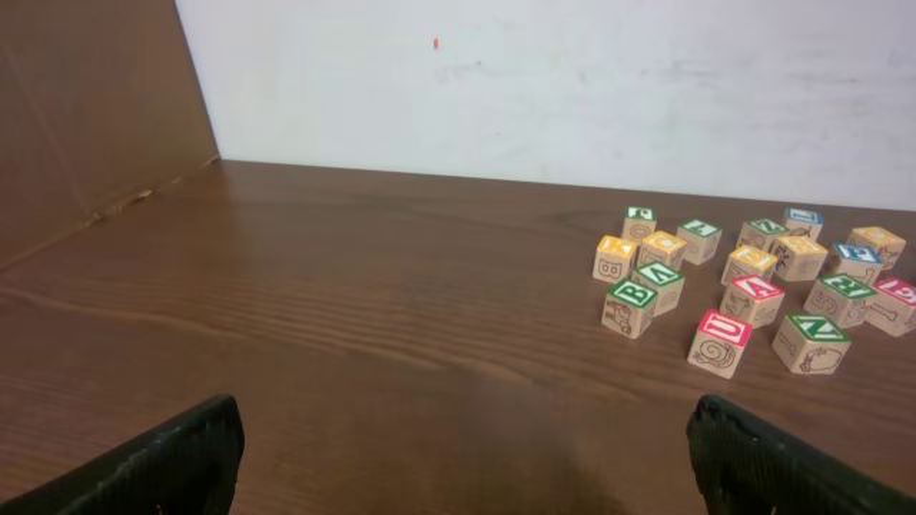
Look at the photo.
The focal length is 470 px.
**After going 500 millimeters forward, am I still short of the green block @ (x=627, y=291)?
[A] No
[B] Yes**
A

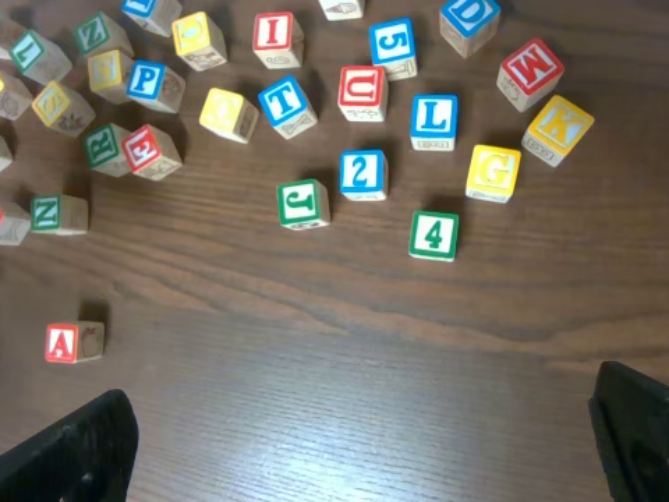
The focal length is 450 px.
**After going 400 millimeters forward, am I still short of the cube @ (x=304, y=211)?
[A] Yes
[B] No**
B

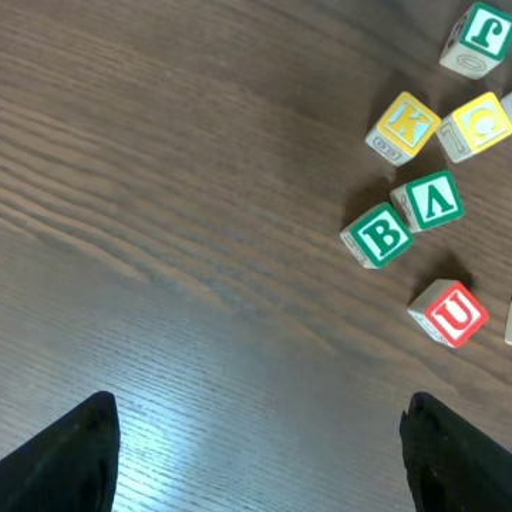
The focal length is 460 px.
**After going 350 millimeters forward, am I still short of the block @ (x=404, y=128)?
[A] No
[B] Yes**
A

